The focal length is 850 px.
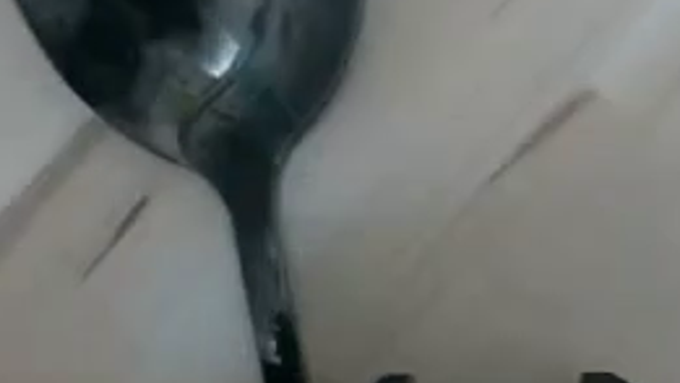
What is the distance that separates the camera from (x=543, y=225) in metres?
0.102

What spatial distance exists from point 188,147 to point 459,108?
1.29 inches

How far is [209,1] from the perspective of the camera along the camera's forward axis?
90 millimetres

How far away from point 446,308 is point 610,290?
0.020m

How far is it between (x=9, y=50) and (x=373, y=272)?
5.1cm

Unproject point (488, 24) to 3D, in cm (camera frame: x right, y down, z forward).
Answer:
(1.9, -2.0, 10.5)

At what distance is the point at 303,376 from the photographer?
100 millimetres

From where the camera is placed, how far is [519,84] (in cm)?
10.4

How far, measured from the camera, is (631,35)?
10.4 centimetres

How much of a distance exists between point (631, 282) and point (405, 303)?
0.028 metres

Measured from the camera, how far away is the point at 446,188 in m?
0.103

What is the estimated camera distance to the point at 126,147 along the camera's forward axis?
10.5 centimetres

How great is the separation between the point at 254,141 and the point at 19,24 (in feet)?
0.112

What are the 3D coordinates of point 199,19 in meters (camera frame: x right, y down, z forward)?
(-0.014, -0.017, 0.090)

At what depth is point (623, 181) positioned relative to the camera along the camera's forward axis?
10.2 centimetres

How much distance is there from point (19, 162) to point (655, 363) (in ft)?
0.264

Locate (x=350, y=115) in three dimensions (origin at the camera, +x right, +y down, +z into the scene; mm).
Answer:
(2, -9, 104)

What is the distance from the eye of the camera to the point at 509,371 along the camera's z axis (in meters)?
0.100
